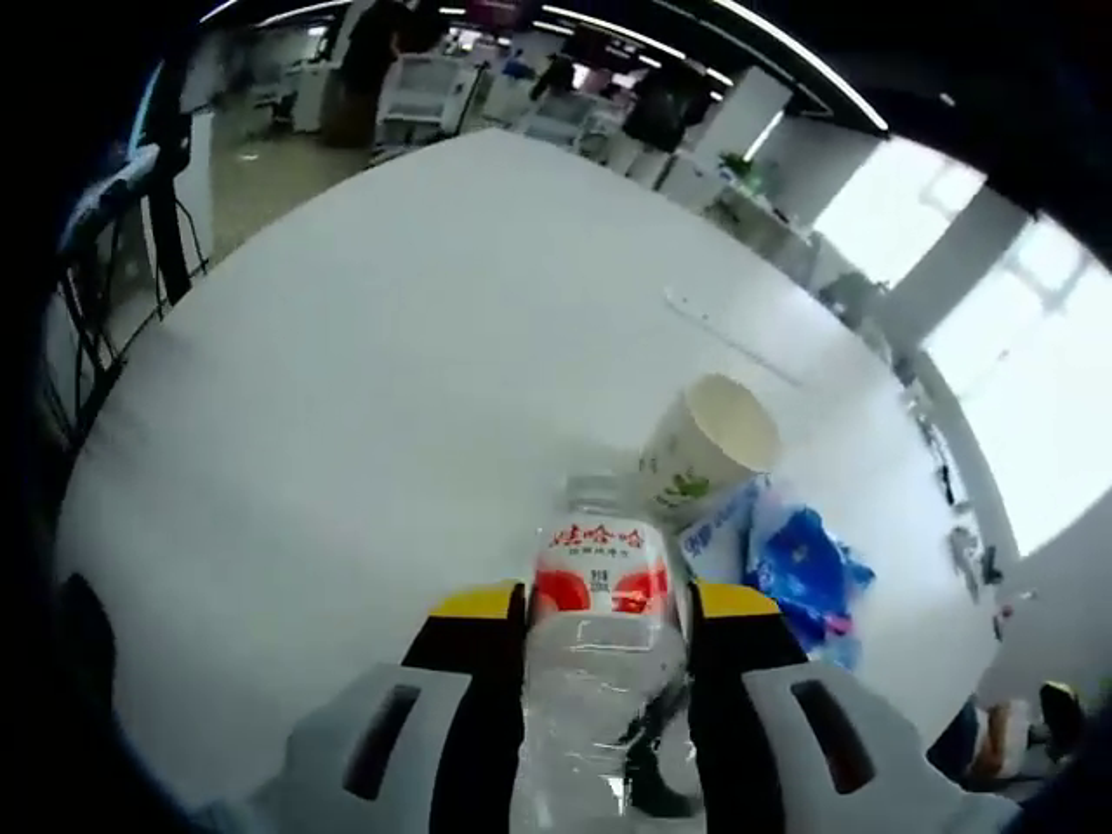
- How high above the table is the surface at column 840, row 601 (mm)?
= 26
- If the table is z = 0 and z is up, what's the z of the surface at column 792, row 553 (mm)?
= 25
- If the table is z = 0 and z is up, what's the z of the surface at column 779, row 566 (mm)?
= 21
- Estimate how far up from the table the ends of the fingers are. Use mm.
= 69
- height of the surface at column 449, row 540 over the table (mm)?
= 0
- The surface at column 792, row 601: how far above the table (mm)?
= 20
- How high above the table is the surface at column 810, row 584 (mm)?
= 22
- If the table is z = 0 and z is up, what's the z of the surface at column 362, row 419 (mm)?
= 0
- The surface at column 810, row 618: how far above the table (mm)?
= 20
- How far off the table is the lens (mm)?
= 188
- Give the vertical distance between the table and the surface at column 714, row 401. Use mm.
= 72
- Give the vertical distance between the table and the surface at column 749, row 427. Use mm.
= 71
